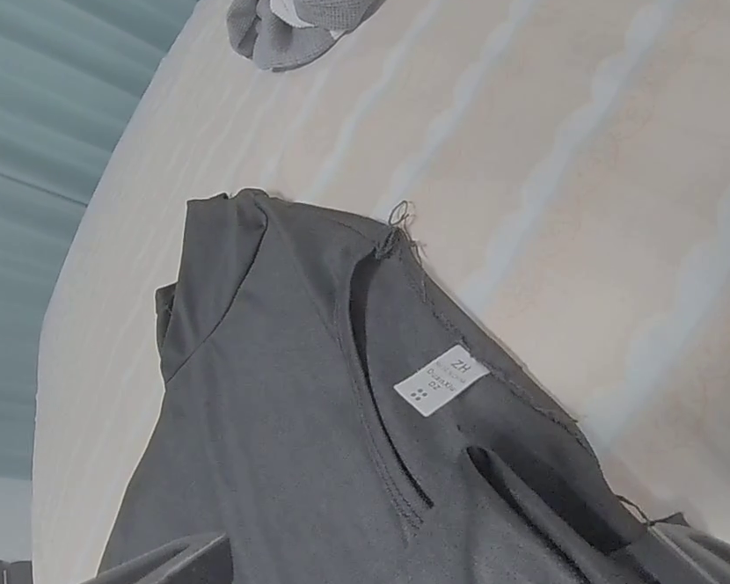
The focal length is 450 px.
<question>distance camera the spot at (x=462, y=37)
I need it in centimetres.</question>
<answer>24.3 cm</answer>
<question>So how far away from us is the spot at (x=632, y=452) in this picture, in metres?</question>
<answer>0.125 m</answer>
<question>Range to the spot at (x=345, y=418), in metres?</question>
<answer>0.215 m</answer>
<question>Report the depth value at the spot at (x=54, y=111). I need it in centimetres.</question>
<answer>133.8 cm</answer>
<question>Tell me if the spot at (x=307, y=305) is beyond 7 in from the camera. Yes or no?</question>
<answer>yes</answer>
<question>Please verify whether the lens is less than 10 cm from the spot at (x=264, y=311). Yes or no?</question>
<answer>no</answer>
